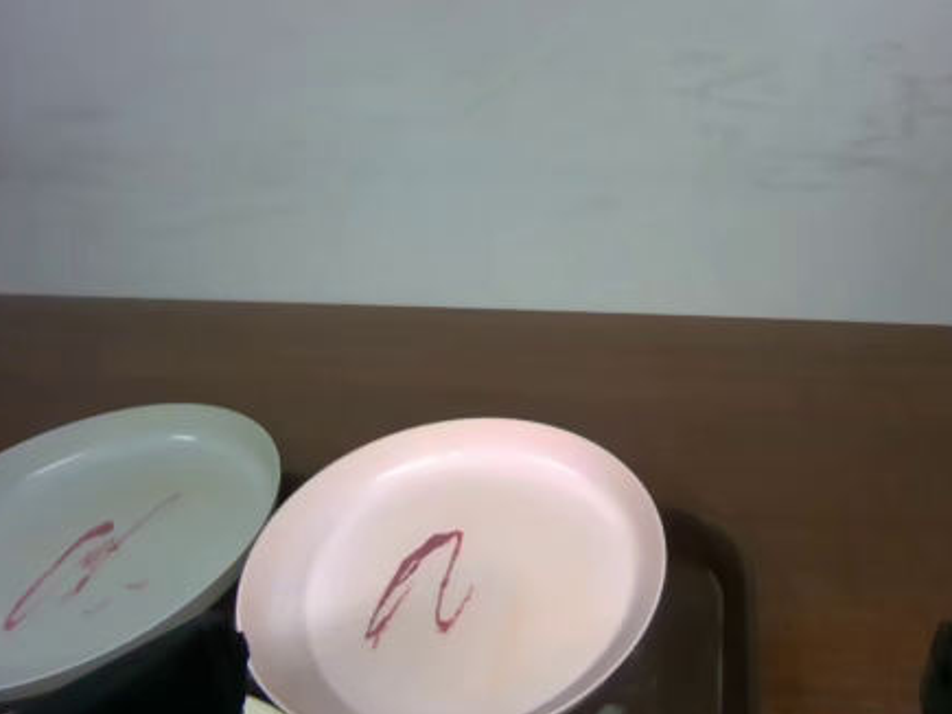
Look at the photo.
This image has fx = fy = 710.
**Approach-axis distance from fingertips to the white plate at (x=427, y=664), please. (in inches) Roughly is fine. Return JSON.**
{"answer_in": 6}

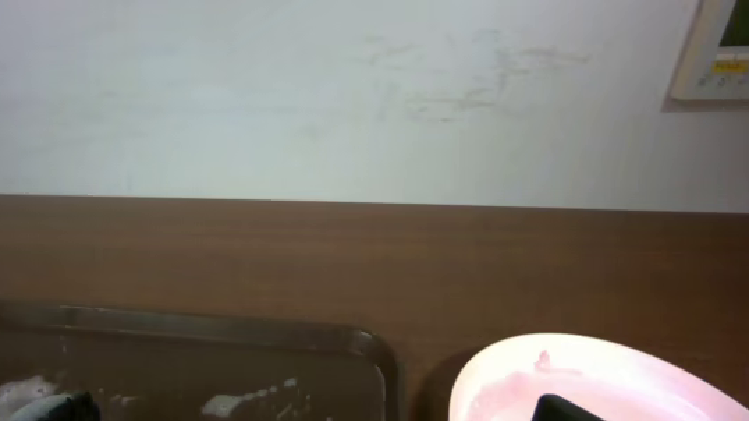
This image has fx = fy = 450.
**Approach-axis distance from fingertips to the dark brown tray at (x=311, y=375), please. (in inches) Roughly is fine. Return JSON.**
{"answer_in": 8}

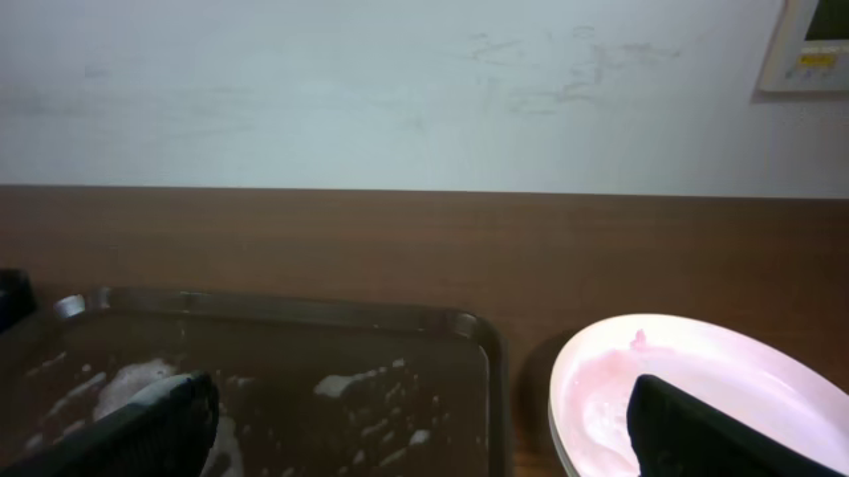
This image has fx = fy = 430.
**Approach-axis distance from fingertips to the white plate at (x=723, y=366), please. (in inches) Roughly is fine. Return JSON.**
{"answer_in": 7}

